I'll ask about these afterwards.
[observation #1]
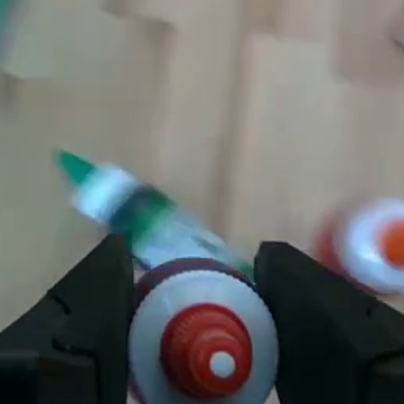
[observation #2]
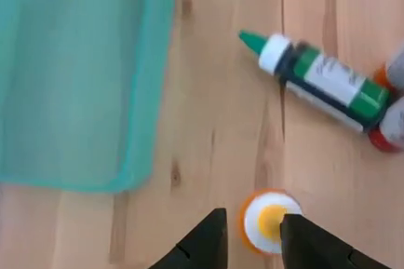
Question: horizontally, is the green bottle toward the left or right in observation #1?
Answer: left

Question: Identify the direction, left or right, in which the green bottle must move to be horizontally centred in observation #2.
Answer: left

